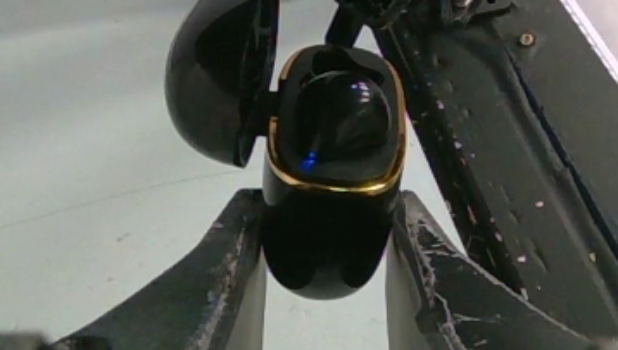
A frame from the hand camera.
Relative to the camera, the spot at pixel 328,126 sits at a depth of 12 cm.
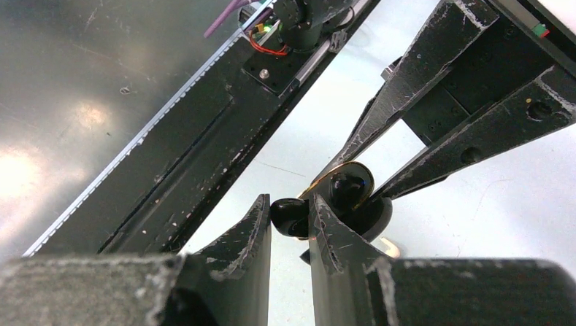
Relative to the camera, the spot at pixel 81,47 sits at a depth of 46 cm.
